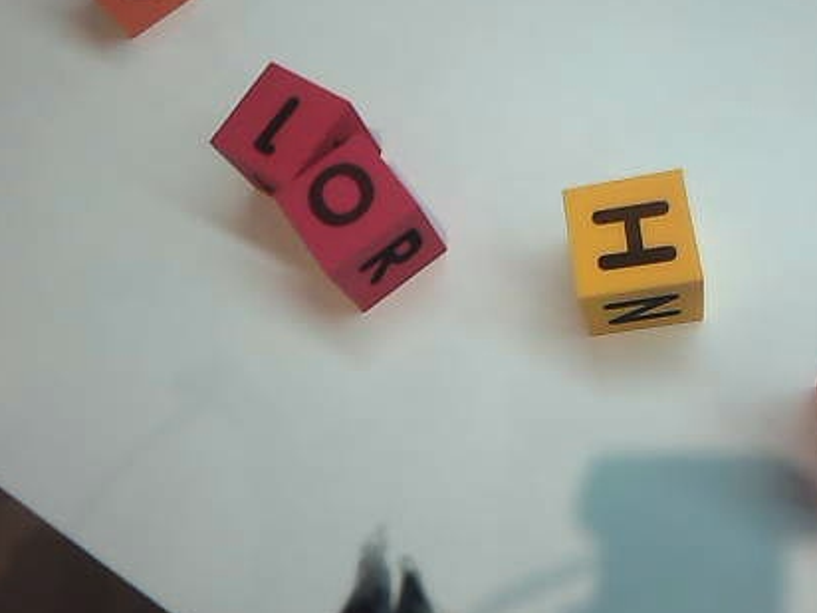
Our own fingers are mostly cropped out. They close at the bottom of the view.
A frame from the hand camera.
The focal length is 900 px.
<question>Guess how far the pink block at (357, 219) is from the lens. (Unit: millimetres)</question>
<answer>The depth is 391mm.</answer>
<question>Sideways adjustment for the pink block at (357, 219), in millimetres?</question>
<answer>49mm to the left.</answer>
